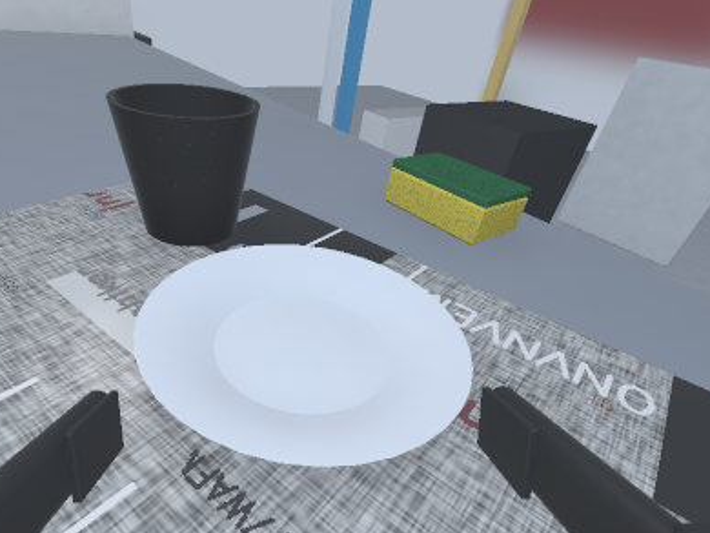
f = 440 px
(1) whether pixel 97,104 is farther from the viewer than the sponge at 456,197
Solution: Yes
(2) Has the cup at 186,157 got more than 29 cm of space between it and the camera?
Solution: No
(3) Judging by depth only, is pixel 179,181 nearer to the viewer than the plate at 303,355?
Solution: No
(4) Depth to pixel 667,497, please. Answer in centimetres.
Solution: 16.5 cm
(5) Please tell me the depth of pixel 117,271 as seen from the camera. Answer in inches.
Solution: 8.7 in
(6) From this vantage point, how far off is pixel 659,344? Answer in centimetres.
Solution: 25.6 cm
